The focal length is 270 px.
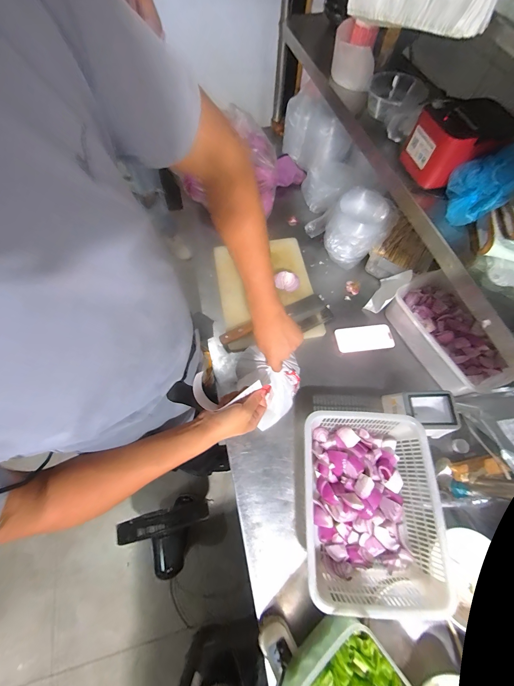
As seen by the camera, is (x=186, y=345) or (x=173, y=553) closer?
(x=186, y=345)

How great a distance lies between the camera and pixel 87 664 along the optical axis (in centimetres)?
96.5

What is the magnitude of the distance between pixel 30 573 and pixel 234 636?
3.112 feet

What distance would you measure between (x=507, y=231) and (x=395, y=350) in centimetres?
36.1

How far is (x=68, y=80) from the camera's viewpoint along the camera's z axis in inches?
7.34

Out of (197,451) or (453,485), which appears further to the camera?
(453,485)

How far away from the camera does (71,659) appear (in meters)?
0.99

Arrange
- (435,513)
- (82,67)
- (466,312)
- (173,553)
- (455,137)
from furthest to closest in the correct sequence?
1. (173,553)
2. (466,312)
3. (435,513)
4. (455,137)
5. (82,67)

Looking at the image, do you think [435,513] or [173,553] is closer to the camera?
[435,513]

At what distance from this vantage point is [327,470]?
588mm

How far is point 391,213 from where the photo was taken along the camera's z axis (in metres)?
0.76

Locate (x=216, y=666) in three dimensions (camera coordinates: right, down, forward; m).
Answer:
(-0.120, 0.961, 0.806)

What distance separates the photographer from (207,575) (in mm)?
1074

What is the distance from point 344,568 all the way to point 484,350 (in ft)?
1.97

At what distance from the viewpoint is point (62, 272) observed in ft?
0.65

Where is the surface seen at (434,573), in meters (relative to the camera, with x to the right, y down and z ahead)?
(0.317, 0.412, 0.485)

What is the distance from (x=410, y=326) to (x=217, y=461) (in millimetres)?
999

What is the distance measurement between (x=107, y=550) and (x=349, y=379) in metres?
1.27

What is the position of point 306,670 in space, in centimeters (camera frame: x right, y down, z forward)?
(7.5, 49.7, 41.2)

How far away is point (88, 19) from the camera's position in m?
0.19

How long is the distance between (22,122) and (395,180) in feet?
2.10

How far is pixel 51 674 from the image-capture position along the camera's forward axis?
96.2cm

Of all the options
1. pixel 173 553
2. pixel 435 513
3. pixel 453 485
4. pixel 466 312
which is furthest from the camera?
pixel 173 553
